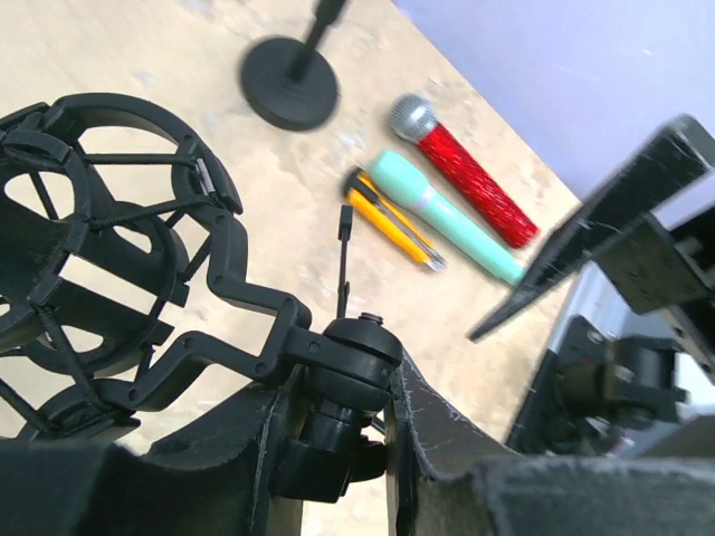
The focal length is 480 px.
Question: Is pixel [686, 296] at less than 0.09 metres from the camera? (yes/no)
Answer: No

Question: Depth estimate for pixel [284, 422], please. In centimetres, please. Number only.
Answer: 9.3

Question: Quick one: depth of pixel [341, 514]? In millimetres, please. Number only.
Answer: 426

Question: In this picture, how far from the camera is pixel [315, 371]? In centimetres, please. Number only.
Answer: 10.8

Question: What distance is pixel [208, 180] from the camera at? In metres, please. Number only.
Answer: 0.130

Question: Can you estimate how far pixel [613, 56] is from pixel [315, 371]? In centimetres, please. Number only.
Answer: 61.9

